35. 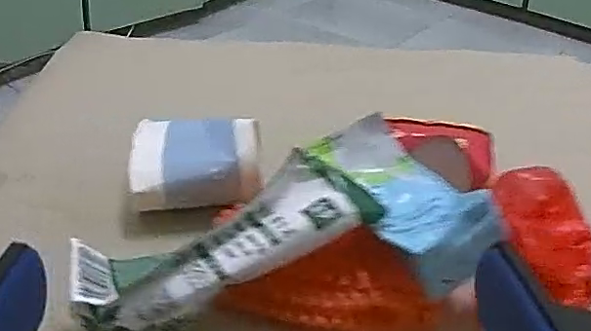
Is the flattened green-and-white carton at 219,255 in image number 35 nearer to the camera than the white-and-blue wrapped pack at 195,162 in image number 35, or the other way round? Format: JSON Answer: {"result": "flattened green-and-white carton"}
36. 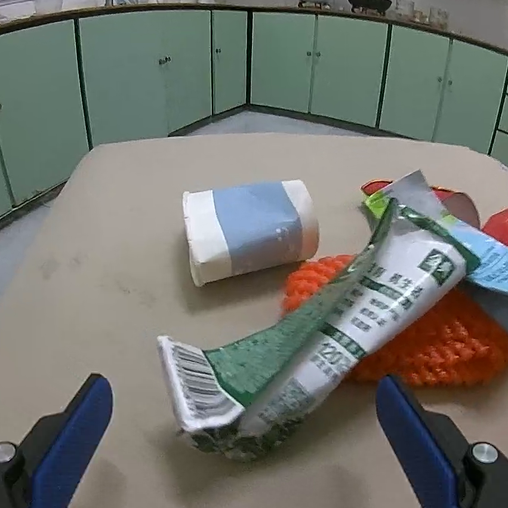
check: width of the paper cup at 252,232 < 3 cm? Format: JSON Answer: {"result": false}
